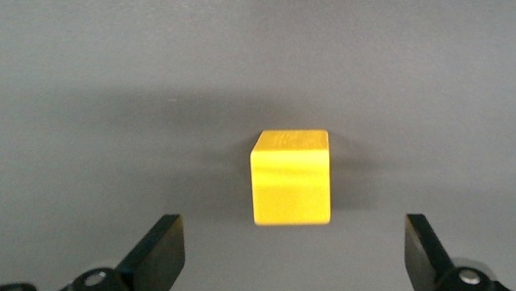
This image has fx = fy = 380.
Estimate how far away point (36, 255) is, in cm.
30.7
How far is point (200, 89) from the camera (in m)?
0.28
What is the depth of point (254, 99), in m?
0.28
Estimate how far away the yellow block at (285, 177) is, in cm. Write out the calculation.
True size ≈ 4.9 cm
Edge pixels: (251, 178), (330, 176)
Size in the image = √((330 - 251)² + (178 - 176)²) = 79 px
Distance = focal length × true size / size in the image = 380 × 4.9 / 79 = 23.6 cm
